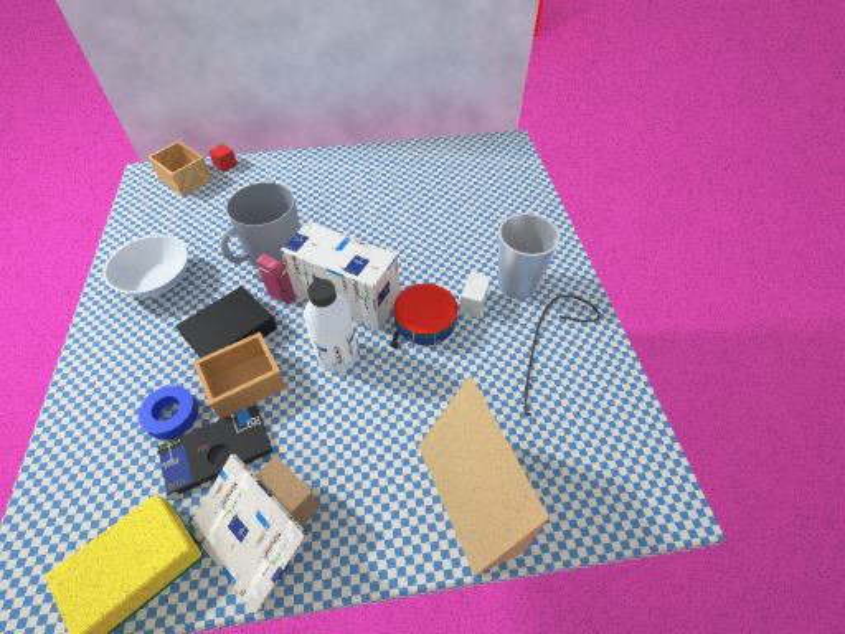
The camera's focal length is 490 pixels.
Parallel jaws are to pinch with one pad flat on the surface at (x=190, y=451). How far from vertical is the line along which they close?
0 deg.

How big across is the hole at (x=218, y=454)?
1.0 inches.

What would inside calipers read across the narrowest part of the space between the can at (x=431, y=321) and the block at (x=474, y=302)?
0.3 inches.

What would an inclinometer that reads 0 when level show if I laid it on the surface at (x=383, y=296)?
90 deg.

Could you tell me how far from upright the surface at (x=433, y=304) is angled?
90 deg.

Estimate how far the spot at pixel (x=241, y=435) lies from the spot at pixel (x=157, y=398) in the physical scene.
4.5 inches.

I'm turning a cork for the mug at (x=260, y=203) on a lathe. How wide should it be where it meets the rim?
3.6 inches.

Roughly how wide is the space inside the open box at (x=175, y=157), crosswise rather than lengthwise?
2.1 inches.

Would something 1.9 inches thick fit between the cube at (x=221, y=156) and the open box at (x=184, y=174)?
Nope.

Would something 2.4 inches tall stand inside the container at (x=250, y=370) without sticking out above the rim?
Nope.

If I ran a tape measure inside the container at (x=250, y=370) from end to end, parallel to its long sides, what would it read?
2.9 inches.

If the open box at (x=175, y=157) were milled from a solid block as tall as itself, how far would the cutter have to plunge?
1.7 inches.

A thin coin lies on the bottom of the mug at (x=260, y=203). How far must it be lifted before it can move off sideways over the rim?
3.2 inches.

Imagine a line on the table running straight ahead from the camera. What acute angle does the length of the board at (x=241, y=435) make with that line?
63 deg.

